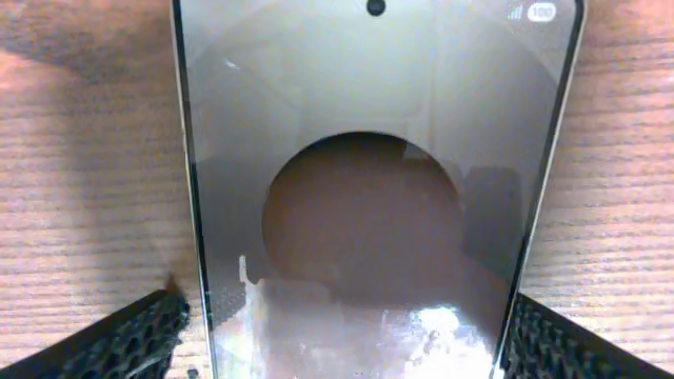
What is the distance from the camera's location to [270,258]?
3.57 inches

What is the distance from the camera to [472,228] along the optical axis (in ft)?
0.288

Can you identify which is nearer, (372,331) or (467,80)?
(467,80)

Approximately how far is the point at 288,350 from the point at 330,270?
0.030 metres

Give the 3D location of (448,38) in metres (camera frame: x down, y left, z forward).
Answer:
(-0.033, -0.023, 0.074)

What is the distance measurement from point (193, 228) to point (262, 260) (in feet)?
0.065

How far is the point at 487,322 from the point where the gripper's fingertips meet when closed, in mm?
43

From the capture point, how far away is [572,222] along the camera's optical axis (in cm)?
8.9

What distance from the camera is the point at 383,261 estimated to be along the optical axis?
0.297 ft

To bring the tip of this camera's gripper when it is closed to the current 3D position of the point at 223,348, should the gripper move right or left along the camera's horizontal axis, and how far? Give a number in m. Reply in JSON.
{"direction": "left", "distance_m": 0.033}

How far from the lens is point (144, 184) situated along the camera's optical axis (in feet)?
0.283

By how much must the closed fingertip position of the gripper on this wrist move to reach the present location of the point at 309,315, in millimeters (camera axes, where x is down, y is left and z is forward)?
(2, 8, 1)

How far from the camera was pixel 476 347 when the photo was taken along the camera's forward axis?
0.100 meters

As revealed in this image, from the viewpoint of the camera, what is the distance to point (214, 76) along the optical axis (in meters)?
0.076

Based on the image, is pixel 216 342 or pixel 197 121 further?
pixel 216 342

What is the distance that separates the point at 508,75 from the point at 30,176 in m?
0.119

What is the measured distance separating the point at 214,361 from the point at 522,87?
11.2 cm

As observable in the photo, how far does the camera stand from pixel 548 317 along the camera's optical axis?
78 mm

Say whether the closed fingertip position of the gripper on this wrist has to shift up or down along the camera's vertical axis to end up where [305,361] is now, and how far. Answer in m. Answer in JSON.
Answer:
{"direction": "down", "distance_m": 0.017}

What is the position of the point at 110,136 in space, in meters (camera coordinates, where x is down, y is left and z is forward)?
(-0.013, 0.056, 0.082)

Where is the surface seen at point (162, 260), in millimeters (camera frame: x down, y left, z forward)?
(19, 49, 93)

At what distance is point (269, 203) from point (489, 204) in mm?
55

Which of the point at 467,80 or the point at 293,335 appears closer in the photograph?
the point at 467,80

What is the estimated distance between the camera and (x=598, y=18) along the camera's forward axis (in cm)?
7.4
